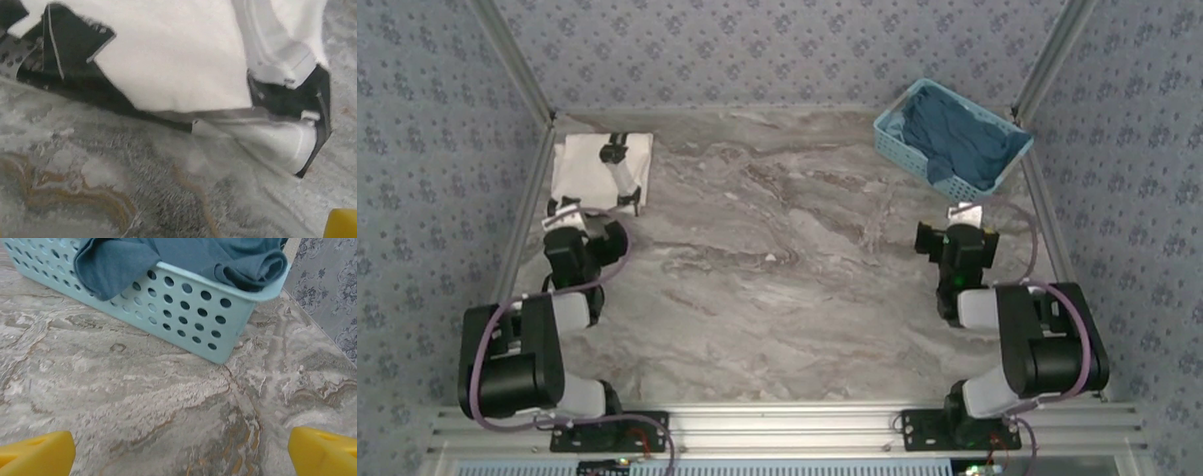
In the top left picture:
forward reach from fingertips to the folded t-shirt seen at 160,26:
122 mm
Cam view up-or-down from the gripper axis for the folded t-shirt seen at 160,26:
up
